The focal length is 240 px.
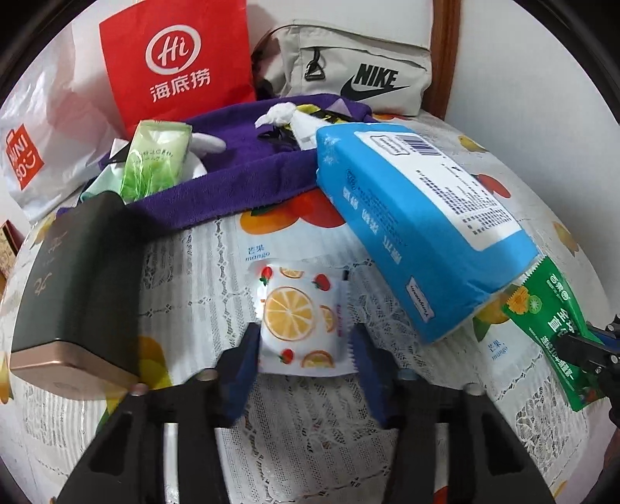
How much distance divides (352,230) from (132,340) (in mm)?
165

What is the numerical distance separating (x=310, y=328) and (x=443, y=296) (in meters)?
0.063

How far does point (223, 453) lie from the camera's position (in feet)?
0.277

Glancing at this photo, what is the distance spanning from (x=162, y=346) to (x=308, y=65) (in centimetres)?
41.2

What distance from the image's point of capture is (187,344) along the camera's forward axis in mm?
119

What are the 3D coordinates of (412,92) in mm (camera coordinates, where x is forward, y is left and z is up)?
(331, -204, 340)

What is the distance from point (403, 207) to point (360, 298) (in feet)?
0.196

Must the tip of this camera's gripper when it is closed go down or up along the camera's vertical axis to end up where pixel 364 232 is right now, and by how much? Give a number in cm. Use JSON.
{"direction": "up", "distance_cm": 5.8}

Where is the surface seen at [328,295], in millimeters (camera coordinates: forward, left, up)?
(123, -12, -13)

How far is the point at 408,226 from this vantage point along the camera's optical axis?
0.102 metres

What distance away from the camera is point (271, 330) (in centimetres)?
10.9

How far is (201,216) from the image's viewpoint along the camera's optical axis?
0.166m

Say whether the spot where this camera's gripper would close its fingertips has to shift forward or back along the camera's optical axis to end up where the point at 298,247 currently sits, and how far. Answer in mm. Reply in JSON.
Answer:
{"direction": "forward", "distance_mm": 31}

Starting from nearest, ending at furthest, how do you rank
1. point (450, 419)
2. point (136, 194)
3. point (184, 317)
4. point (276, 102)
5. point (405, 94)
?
point (450, 419)
point (184, 317)
point (136, 194)
point (276, 102)
point (405, 94)

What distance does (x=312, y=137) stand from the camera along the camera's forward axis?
19.8 cm

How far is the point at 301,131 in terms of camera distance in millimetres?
201

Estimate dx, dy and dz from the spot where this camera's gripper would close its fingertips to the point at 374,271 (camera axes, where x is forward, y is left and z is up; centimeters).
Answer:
(2.0, -4.5, 3.3)

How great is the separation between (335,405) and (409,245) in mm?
85

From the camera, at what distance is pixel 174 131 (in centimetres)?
15.7

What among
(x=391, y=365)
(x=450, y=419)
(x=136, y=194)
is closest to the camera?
(x=450, y=419)

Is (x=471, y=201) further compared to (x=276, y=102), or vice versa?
(x=276, y=102)

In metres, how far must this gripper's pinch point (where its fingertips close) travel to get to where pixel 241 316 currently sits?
0.037

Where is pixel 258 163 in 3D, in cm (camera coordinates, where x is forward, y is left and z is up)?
(16.0, 3.5, 7.8)

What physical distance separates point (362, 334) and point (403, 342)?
0.115ft

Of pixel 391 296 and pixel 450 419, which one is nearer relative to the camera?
pixel 450 419

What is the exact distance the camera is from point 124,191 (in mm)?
147

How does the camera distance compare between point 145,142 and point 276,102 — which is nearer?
point 145,142
